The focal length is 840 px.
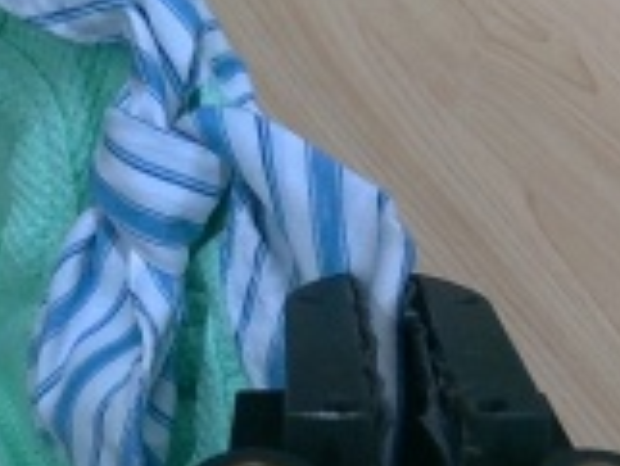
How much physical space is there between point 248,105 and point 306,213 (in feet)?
0.10

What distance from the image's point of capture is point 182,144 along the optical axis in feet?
0.33

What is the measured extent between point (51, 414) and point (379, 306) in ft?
0.14

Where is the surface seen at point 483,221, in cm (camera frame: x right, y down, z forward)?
(5.3, -0.3, 25.7)

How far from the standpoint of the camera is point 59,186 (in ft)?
0.45

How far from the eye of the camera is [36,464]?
0.20 m

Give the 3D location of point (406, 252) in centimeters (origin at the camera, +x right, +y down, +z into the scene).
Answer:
(1.1, 0.2, 9.2)

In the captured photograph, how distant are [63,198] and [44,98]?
0.64 inches

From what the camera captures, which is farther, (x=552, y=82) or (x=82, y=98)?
(x=552, y=82)

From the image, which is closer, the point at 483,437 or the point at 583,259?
the point at 483,437

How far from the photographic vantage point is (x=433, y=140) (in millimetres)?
270

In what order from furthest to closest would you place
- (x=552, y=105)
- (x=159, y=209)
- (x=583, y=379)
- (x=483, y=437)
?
(x=552, y=105) → (x=583, y=379) → (x=159, y=209) → (x=483, y=437)

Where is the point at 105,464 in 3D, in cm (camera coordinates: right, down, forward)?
(-2.4, 2.7, 9.7)

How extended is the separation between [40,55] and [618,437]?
0.18 metres

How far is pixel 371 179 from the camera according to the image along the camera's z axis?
0.26m

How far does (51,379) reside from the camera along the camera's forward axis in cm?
10.2

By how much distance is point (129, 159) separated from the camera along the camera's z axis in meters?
0.10

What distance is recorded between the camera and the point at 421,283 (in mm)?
94

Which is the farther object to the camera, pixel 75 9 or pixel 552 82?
pixel 552 82

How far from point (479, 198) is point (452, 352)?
0.18m

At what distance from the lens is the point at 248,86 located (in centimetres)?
11.8

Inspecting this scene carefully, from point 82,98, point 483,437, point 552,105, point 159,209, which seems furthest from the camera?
point 552,105

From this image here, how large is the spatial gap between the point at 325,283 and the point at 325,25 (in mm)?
214
